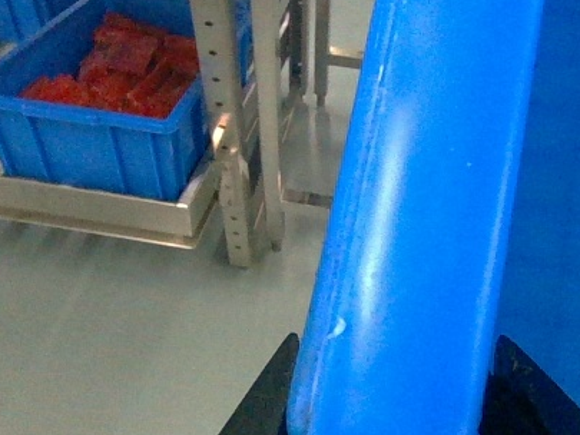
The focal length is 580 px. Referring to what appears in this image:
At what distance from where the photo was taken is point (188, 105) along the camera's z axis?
97.1 cm

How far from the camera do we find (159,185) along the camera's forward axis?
3.275 feet

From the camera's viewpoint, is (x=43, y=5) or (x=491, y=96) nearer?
(x=491, y=96)

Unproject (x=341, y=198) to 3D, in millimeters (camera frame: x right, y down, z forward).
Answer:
(6, -2, 68)

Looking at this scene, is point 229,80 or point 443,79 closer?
point 443,79

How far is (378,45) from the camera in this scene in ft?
0.224

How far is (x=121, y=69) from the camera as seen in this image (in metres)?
1.175

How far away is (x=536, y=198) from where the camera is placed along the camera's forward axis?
21.0 cm

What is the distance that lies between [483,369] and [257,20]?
3.172 ft

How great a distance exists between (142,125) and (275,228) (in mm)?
415

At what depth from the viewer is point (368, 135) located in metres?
0.067

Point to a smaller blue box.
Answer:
(92, 116)

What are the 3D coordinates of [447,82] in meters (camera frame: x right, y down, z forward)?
(0.018, -0.016, 0.066)

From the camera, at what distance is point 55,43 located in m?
1.158

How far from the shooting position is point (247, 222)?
116.5 centimetres

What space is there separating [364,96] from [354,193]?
1.2 centimetres

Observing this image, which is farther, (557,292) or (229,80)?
(229,80)
